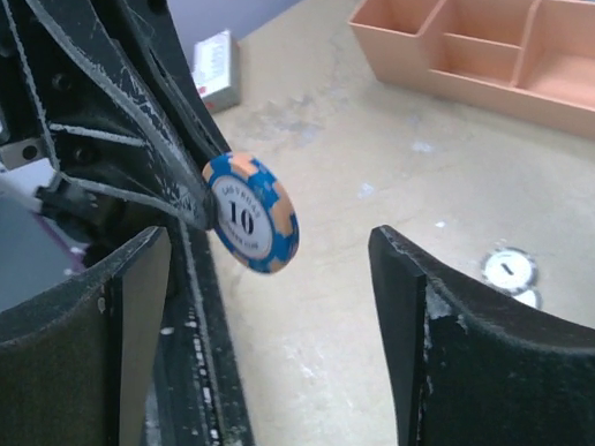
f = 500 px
- Euclidean distance, fingertips → the blue-edged chip at pixel (256, 228)? Tell me briefly.
- From the fingertips, the distance to the blue-edged chip at pixel (256, 228) comes to 0.4 cm.
